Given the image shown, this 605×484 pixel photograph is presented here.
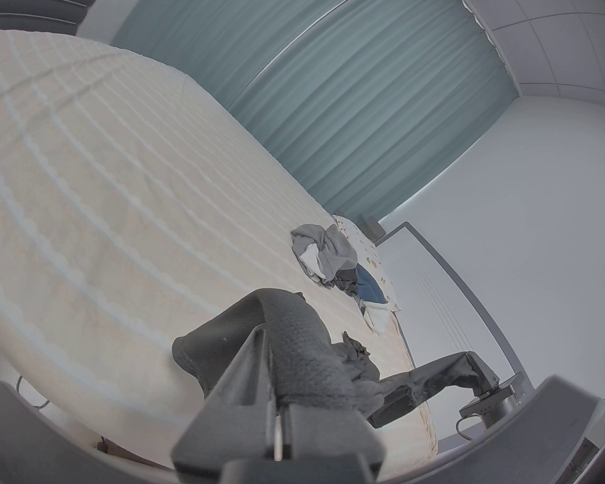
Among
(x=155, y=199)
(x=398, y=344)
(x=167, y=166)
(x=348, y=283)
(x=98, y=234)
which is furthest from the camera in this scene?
(x=398, y=344)

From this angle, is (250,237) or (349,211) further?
(349,211)

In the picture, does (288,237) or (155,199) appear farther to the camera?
(288,237)

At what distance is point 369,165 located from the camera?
1665mm

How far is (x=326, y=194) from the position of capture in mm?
1804

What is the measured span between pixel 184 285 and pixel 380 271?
3.483 ft

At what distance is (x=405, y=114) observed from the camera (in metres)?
1.42

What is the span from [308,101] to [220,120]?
86.2 centimetres

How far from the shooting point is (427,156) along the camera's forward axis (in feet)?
5.27

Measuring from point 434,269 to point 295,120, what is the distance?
4.858 ft

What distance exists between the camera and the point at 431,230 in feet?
4.49

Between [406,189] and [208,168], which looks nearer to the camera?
[208,168]

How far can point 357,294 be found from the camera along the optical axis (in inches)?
31.30

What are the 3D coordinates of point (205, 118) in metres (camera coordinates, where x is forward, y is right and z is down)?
(0.705, -0.414, -0.538)

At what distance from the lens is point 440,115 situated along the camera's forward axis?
1.41 m

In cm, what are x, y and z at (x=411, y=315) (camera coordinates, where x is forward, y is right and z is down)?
(105.0, 62.3, 42.1)

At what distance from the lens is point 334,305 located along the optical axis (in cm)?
61.6

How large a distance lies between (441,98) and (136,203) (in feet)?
7.25

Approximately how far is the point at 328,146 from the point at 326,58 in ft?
2.38

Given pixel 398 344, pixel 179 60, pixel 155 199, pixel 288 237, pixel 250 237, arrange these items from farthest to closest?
pixel 179 60
pixel 398 344
pixel 288 237
pixel 250 237
pixel 155 199

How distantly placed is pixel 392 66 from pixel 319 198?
132.4 centimetres

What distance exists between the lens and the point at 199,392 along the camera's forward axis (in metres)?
0.18

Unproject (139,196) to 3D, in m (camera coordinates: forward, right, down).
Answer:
(0.253, -0.263, -0.070)
